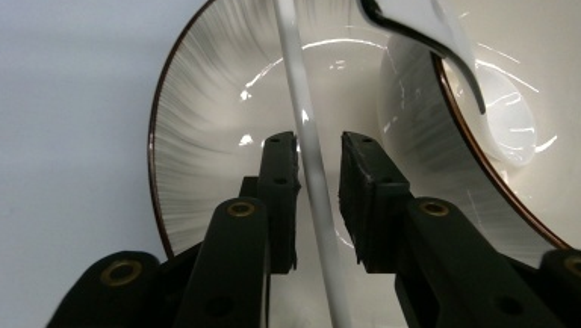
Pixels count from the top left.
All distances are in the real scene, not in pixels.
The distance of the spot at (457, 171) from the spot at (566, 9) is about 0.10 meters.
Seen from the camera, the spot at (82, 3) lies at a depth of 0.14 meters.
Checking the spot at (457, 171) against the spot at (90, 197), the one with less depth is the spot at (457, 171).
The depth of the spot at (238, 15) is 0.13 meters.
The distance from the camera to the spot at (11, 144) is 0.11 meters.
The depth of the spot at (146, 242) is 0.12 meters.
